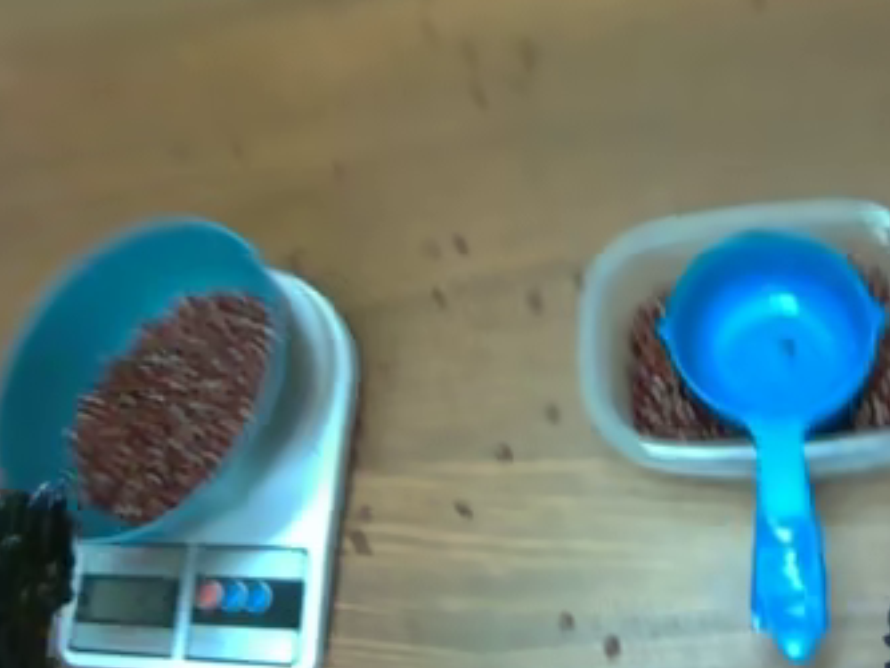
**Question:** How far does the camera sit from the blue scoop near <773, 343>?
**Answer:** 41.3 cm

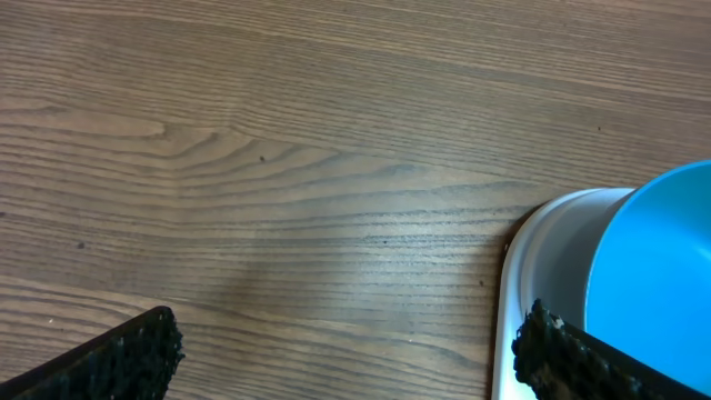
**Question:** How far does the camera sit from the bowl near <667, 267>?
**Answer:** 21.4 cm

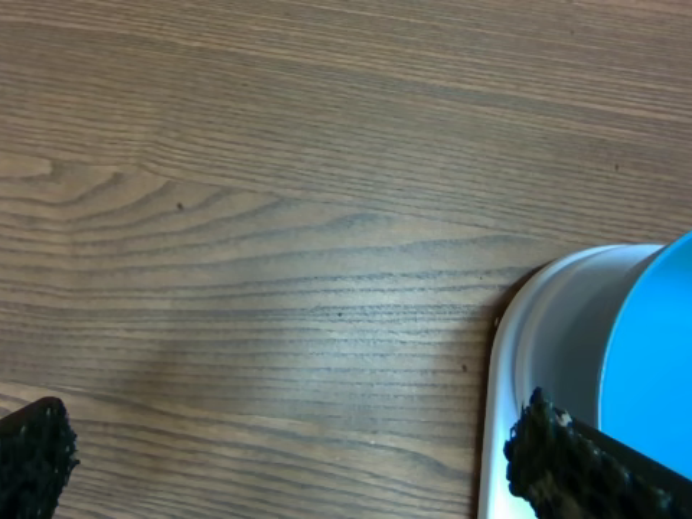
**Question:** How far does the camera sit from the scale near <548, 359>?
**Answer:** 19.6 cm

